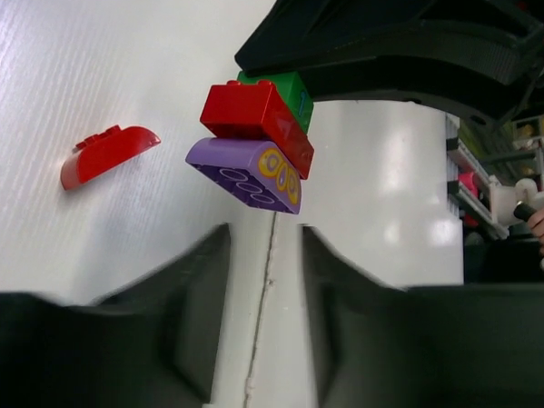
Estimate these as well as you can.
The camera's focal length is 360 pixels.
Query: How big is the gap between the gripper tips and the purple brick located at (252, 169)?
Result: 2.8 cm
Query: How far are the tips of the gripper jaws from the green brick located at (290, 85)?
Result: 7.0 cm
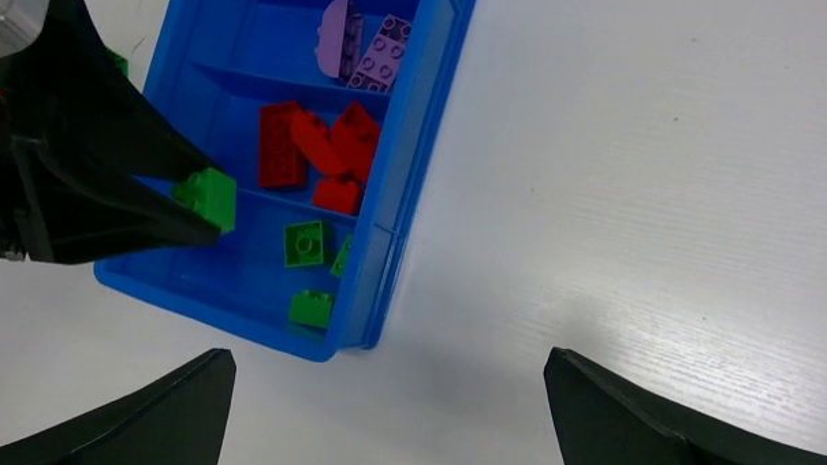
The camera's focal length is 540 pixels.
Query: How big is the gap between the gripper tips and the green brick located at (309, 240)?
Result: 25.7 cm
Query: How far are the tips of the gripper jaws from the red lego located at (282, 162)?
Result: 29.4 cm
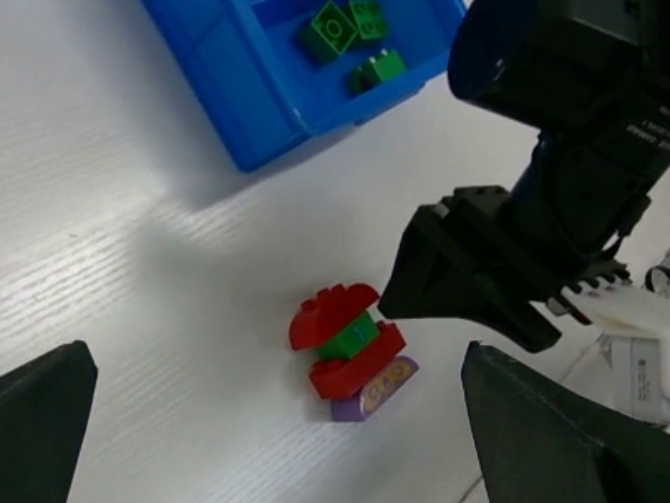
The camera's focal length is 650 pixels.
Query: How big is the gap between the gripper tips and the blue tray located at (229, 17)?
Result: 27.6 cm
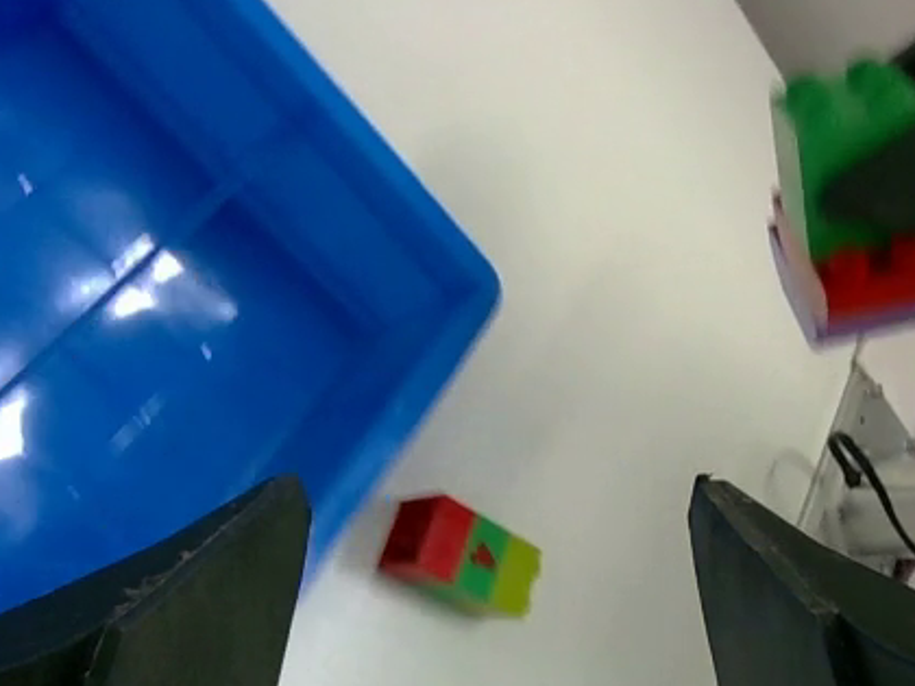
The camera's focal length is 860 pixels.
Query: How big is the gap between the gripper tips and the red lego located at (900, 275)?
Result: 13.7 cm
